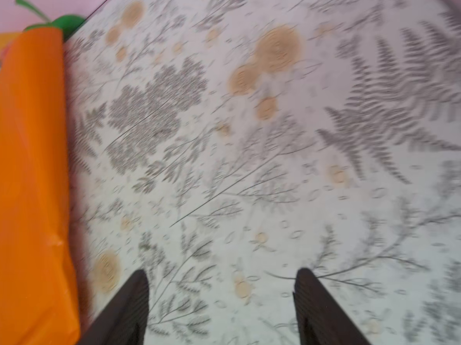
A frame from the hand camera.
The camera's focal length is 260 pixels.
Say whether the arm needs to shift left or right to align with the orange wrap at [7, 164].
Horizontally, the orange wrap is offset from the gripper to the left.

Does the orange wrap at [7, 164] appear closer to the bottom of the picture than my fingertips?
No.

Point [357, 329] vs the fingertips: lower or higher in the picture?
Point [357, 329] is lower in the picture.

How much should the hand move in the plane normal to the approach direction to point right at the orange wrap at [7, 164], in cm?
The in-plane displacement from the gripper axis to the orange wrap at [7, 164] amounts to 27.7 cm left and 9.7 cm down.

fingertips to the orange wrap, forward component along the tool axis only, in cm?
The forward distance from the fingertips along the gripper's pointing direction to the orange wrap is 23.2 cm.

